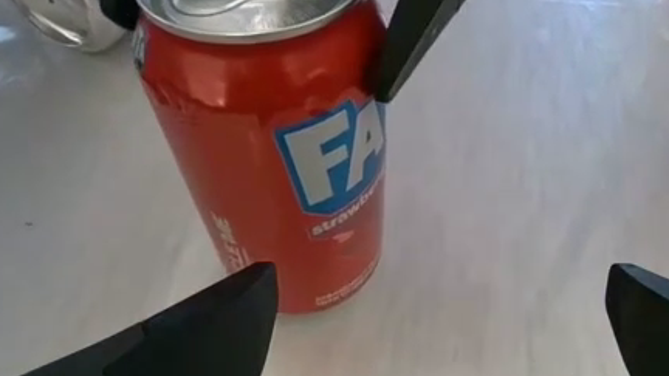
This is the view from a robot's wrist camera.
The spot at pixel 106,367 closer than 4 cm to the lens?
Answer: no
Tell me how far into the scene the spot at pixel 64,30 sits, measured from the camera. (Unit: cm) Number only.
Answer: 30.1
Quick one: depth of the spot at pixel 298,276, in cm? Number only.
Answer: 16.5
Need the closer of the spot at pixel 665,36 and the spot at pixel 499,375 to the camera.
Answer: spot at pixel 499,375
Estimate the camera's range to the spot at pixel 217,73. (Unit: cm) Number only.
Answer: 11.3
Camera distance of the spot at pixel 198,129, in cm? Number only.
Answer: 12.2
